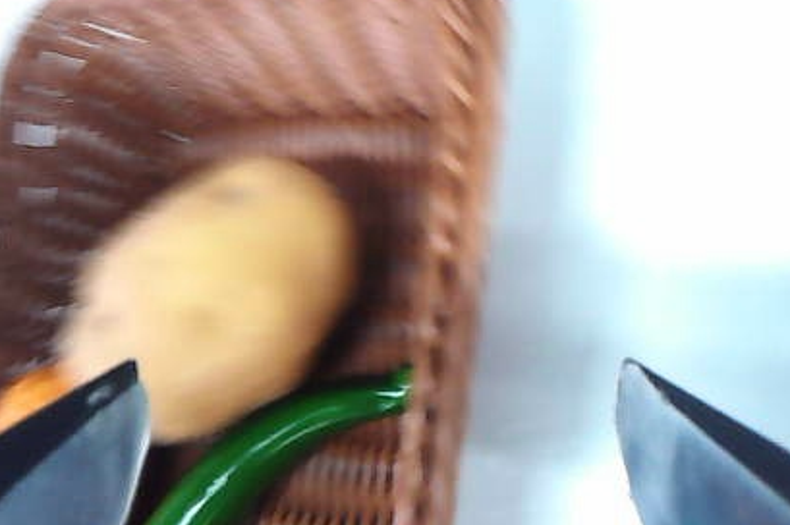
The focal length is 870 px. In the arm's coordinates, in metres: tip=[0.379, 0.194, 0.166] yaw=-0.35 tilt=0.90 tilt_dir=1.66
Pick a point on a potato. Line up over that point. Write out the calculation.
Potato: at (215, 284)
Spot straight below the gripper: (606, 487)
Offset right in the picture ~ -0.084 m
Offset up in the picture ~ 0.048 m
Picture right, in the arm's axes = (cos(yaw), sin(yaw)) = (cos(-0.35), sin(-0.35)) = (0.939, -0.343)
Picture up, in the arm's axes = (-sin(yaw), cos(yaw)) = (0.343, 0.939)
Move = offset right * picture right + offset up * picture up = -0.084 * (0.939, -0.343) + 0.048 * (0.343, 0.939) = (-0.062, 0.074) m
Goal = tip + move = (0.379, 0.194) + (-0.062, 0.074) = (0.317, 0.268) m
Length of the move = sqrt((-0.062)**2 + 0.074**2) = 0.097 m
Lined up to begin with (within 0.02 m)? 0.097 >= 0.02, so no
